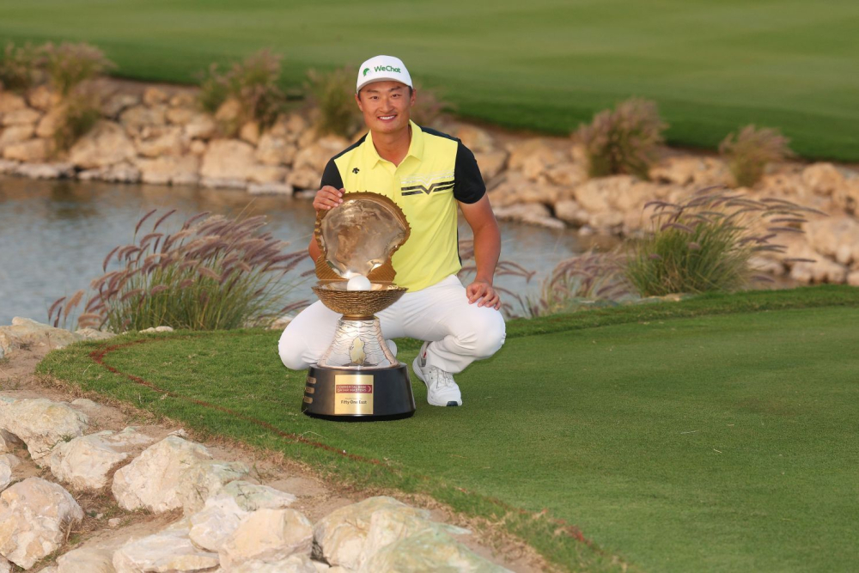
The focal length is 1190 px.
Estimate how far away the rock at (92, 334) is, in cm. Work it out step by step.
Opposite edges: (74, 332), (114, 335)
Real size ≈ 27.2 cm
Size in the image = √((114 - 74)² + (335 - 332)²) = 40 px
Distance from the camera = focal length × real size / size in the image = 1190 × 27.2 / 40 = 809.2 cm
